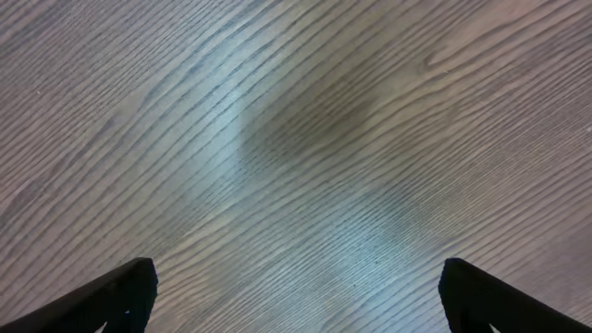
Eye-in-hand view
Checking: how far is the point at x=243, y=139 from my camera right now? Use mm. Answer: Roughly 265 mm
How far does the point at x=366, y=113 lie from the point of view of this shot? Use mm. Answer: Roughly 265 mm
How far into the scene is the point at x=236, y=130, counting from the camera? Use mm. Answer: Roughly 263 mm
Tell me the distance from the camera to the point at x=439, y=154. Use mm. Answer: Roughly 278 mm
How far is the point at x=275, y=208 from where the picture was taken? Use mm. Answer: Roughly 282 mm
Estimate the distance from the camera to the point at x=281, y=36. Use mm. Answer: Roughly 246 mm
